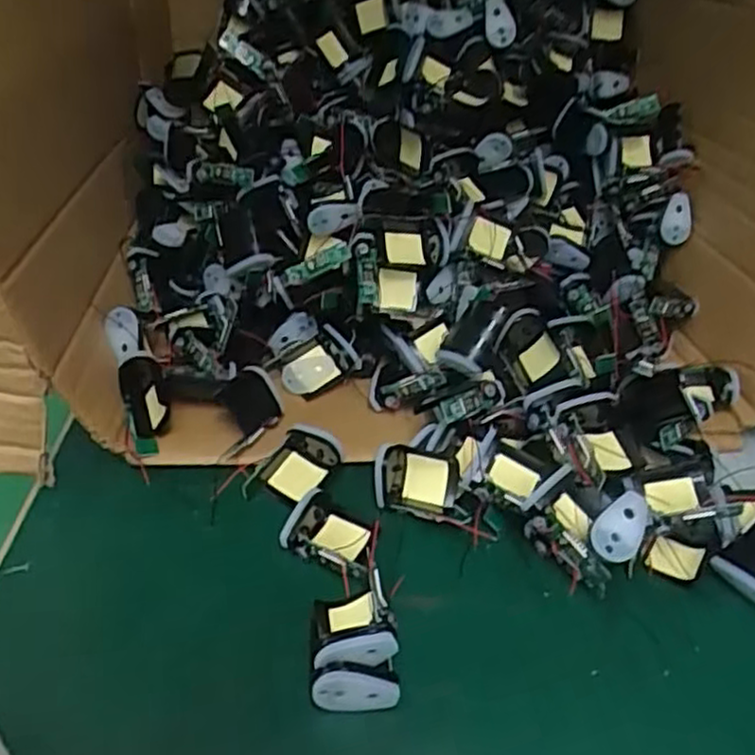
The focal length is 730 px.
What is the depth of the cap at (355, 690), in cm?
30.6
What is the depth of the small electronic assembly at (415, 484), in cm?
40.4
